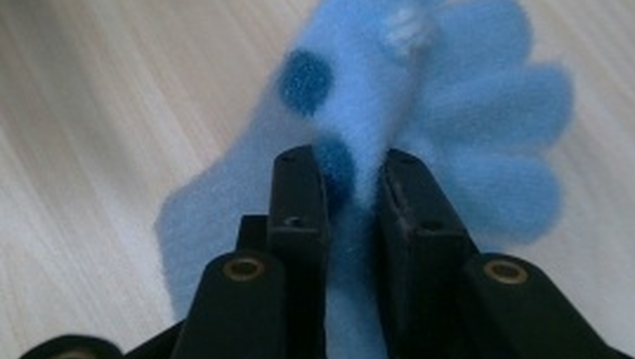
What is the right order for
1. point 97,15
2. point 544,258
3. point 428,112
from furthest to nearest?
point 97,15, point 544,258, point 428,112

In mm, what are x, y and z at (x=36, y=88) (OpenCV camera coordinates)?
(-113, -36, 198)

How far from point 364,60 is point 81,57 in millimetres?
157

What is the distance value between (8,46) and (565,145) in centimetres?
22.0

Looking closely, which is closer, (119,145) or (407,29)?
(407,29)

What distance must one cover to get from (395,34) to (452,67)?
19 millimetres

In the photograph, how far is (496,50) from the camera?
102 millimetres

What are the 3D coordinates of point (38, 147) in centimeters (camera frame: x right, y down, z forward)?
(-10.9, -1.2, 19.4)

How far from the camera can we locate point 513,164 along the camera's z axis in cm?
10.7

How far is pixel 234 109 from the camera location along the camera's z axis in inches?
7.60

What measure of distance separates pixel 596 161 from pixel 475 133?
0.10 m

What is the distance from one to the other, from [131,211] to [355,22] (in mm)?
133

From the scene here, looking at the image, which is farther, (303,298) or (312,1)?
(312,1)

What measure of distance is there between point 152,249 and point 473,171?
12.6 centimetres

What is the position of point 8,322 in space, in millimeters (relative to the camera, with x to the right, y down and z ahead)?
(-113, 52, 184)

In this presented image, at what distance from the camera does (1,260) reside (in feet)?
0.62

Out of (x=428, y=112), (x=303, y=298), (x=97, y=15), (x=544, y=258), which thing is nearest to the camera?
(x=303, y=298)

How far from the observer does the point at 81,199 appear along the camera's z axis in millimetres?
190

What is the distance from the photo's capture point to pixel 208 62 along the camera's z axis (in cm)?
19.7

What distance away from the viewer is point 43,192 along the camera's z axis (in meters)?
0.19

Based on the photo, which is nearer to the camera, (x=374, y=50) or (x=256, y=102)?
(x=374, y=50)

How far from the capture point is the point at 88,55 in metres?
0.20

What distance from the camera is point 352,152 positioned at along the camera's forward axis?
0.08m
